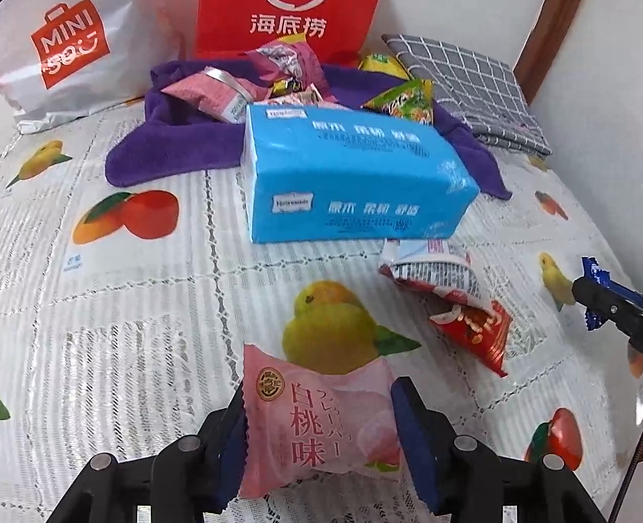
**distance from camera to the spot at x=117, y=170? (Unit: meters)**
0.194 meters

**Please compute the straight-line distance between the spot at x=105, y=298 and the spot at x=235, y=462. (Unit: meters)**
0.130 meters

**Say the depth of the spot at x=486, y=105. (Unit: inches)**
17.6 inches

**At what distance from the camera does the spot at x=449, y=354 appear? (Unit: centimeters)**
16.8 centimeters

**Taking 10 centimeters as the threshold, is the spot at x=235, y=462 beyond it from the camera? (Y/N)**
N

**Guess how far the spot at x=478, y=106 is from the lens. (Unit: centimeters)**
42.8 centimeters

